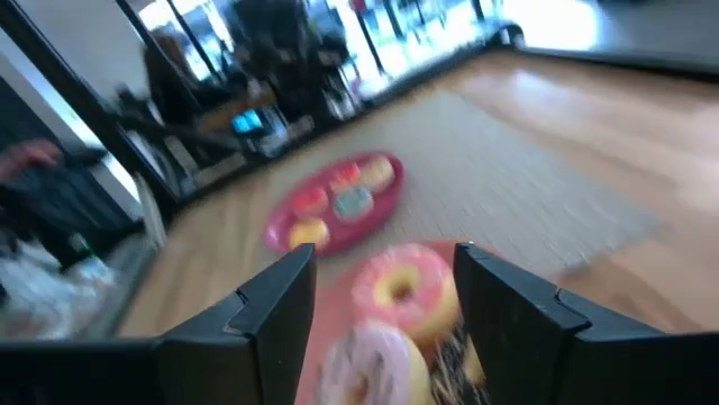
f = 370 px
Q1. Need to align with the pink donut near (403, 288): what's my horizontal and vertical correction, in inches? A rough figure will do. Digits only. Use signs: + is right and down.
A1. [+1, +4]

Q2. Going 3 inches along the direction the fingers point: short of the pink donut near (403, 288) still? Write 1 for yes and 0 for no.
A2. 1

